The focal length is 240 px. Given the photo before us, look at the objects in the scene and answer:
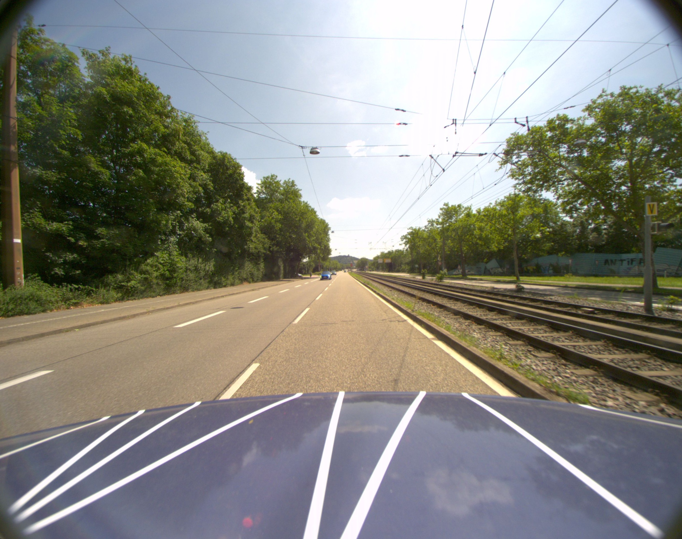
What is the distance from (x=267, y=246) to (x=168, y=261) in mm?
17191

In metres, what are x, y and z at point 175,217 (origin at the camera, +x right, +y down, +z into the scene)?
(-11.39, -3.71, 16.32)

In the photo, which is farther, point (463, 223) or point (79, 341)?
point (463, 223)

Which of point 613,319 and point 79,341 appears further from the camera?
point 613,319

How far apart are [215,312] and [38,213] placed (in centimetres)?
912

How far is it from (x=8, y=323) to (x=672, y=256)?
6573 centimetres

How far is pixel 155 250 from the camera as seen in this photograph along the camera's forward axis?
15.6 m

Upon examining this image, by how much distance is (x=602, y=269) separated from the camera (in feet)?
137

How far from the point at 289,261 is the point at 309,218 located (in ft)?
39.7

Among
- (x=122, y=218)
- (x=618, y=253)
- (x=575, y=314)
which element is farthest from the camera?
(x=618, y=253)

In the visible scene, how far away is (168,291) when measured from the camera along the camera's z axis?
1619 centimetres

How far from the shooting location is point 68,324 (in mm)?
8177

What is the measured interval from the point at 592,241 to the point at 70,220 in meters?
67.3

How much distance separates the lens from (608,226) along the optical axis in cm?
4319

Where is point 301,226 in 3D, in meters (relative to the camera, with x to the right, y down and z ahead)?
(-6.78, -7.66, 40.20)

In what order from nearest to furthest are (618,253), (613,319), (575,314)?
(613,319) → (575,314) → (618,253)

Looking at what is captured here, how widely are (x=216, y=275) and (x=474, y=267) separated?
208ft

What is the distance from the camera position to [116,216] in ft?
48.7

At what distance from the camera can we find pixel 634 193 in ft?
50.7

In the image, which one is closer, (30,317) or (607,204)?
(30,317)

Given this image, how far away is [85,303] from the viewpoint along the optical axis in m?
11.3

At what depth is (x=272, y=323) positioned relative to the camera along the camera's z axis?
793cm

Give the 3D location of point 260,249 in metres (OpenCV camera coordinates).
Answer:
(-10.96, -3.11, 32.25)
